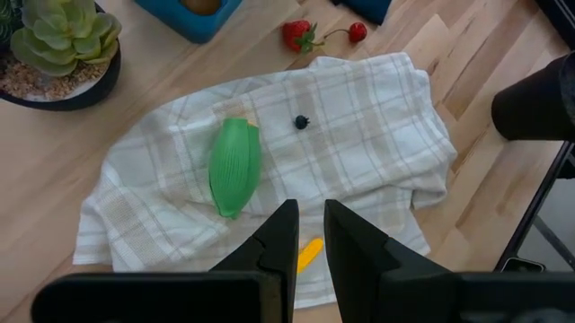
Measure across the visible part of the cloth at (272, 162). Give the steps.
Real size: about 38.2 cm
Edges: (100, 176), (453, 149)
Apparent size = sqrt((453 - 100)^2 + (176 - 149)^2) = 354 px
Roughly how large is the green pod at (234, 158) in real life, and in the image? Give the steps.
Real size: about 8.8 cm
Edges: (230, 217), (238, 119)
Apparent size = sqrt((238 - 230)^2 + (217 - 119)^2) = 98 px
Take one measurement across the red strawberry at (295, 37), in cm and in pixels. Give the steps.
Real size: about 3.6 cm
Edges: (283, 40), (314, 34)
Apparent size = sqrt((314 - 283)^2 + (40 - 34)^2) = 32 px
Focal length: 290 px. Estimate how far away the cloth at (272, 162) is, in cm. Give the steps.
Depth = focal length * real size / apparent size = 290 * 38.2 / 354 = 31.3 cm
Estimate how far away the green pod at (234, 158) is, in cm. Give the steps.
Depth = focal length * real size / apparent size = 290 * 8.8 / 98 = 26.0 cm
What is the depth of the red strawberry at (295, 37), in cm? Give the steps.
Depth = focal length * real size / apparent size = 290 * 3.6 / 32 = 32.6 cm
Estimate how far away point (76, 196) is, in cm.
25.8
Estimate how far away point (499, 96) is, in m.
0.44
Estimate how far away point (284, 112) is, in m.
0.31
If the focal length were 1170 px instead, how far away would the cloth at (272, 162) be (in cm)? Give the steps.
Depth = focal length * real size / apparent size = 1170 * 38.2 / 354 = 126.3 cm
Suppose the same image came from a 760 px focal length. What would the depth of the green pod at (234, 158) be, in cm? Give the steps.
Depth = focal length * real size / apparent size = 760 * 8.8 / 98 = 68.2 cm
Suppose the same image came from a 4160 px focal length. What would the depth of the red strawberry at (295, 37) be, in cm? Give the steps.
Depth = focal length * real size / apparent size = 4160 * 3.6 / 32 = 468.0 cm
